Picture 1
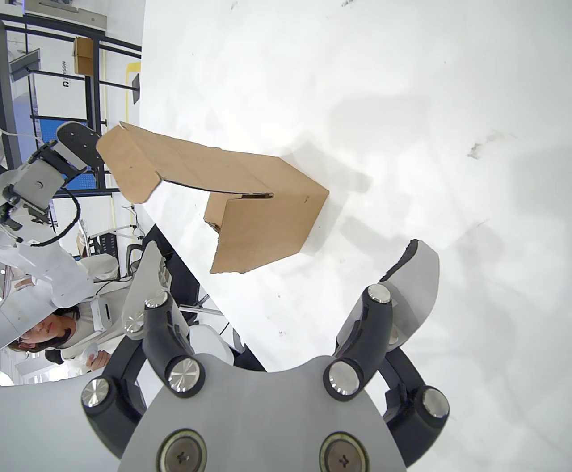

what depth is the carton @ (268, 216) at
approximately 6.5 inches
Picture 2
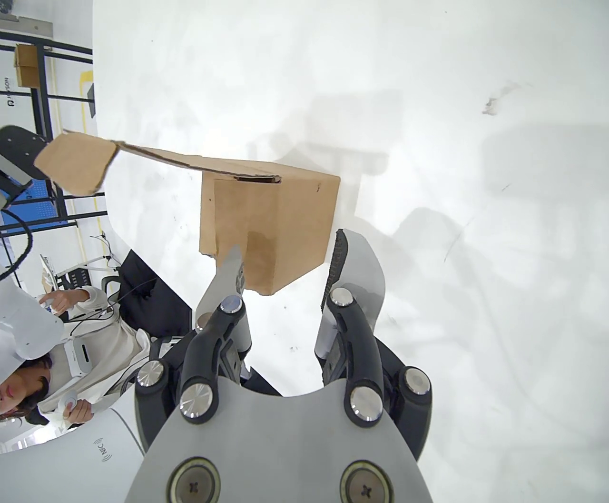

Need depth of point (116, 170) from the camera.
approximately 19.7 inches
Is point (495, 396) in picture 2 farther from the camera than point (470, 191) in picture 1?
yes
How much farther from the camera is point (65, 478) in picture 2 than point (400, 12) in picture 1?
5.2 inches
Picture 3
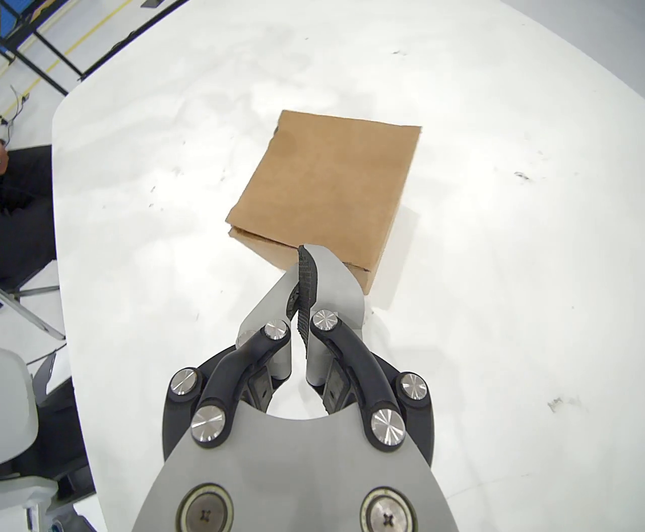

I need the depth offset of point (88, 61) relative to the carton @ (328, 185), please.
approximately 56.8 inches
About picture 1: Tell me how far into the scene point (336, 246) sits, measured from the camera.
approximately 8.4 inches
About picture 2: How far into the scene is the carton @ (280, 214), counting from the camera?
approximately 5.3 inches
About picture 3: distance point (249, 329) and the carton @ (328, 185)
approximately 3.1 inches
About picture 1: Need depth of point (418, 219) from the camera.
approximately 6.2 inches
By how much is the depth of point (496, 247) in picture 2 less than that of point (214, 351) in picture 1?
13.1 inches
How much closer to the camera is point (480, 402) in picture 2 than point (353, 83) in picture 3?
3.1 inches
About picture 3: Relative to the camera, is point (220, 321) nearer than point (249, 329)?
no
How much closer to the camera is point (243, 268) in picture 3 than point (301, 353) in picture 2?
2.2 inches
